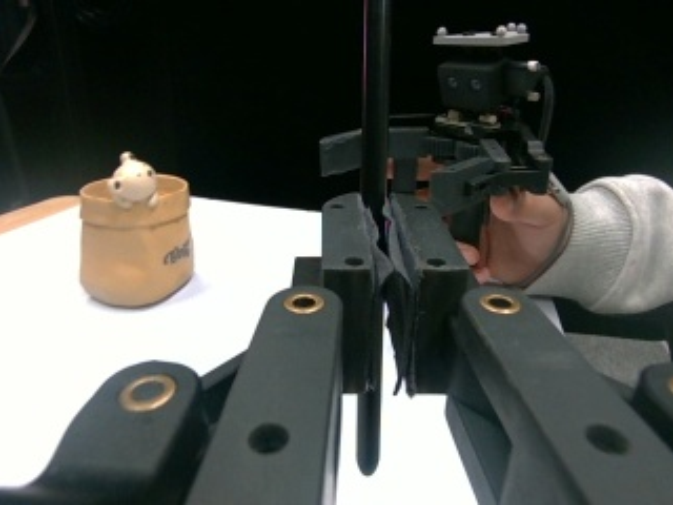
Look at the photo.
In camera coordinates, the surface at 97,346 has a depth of 0.287 m.
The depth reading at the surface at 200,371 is 0.268 m.
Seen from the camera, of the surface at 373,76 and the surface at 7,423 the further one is the surface at 7,423.
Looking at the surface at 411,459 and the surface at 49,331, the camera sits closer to the surface at 411,459.
